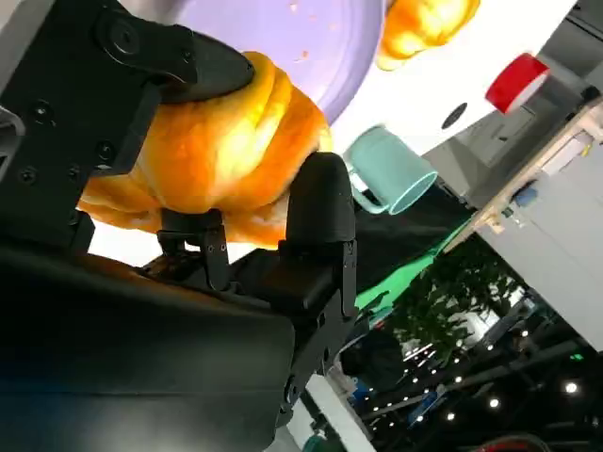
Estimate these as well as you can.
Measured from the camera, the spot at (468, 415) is 4.06 m away.
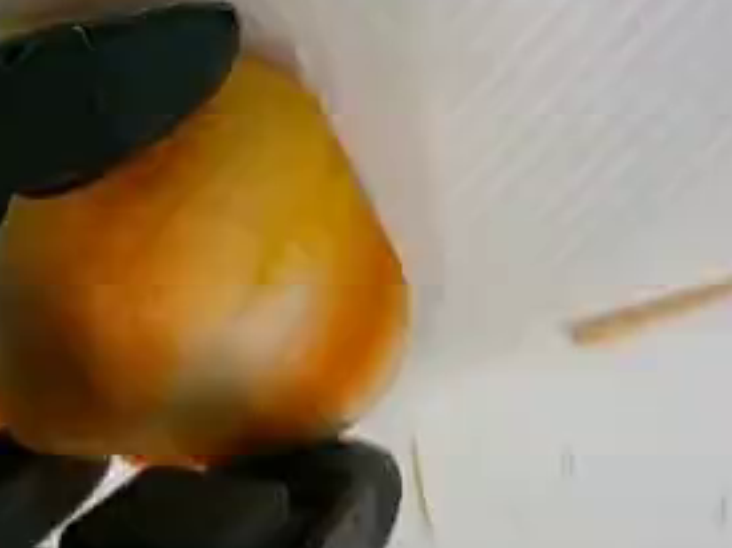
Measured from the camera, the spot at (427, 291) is 0.18 m away.
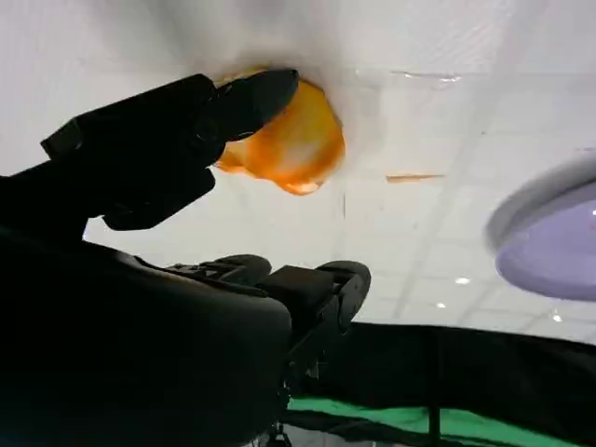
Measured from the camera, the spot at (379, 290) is 0.47 m away.
